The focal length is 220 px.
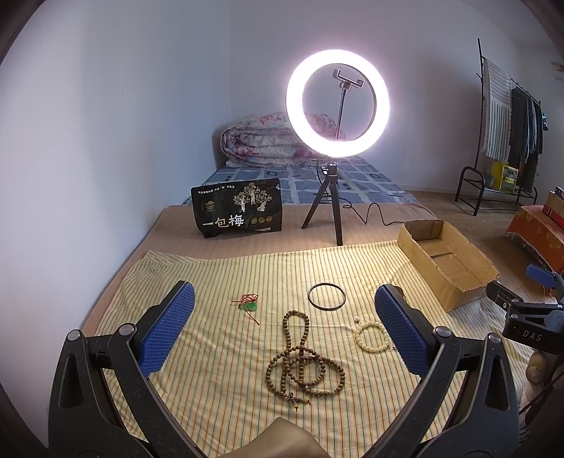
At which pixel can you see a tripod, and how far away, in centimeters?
(335,202), 52.8 centimeters

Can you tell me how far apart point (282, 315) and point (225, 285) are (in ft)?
0.43

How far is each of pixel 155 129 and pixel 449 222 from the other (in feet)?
6.04

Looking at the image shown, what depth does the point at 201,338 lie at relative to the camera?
0.973ft

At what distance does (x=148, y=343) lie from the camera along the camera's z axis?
6.1 cm

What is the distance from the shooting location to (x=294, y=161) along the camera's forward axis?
127.0 centimetres

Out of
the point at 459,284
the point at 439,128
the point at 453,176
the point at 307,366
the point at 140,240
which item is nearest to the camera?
the point at 307,366

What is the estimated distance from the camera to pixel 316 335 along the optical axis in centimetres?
30.9

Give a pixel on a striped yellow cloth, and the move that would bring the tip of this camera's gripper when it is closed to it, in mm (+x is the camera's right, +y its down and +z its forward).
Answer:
[218,353], offset (-98, 165, 148)

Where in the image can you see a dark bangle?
[326,296]

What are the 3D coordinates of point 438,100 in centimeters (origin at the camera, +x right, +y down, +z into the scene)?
(144.4, -113.1, 138.9)

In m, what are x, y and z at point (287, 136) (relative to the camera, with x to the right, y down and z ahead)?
(0.028, -0.500, 1.199)

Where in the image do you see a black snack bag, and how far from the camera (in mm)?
(237, 208), 547 mm

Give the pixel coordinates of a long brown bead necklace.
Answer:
[303, 362]

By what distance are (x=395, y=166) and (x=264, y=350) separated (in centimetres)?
193.5

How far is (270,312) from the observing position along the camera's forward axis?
353 mm

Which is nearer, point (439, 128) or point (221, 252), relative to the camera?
point (221, 252)

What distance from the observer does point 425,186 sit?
182.0 centimetres

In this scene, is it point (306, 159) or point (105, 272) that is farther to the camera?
point (306, 159)

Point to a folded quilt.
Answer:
[260, 141]

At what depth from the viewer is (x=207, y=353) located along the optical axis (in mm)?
275

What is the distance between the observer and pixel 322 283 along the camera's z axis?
0.42 m

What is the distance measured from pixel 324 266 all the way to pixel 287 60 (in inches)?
63.78
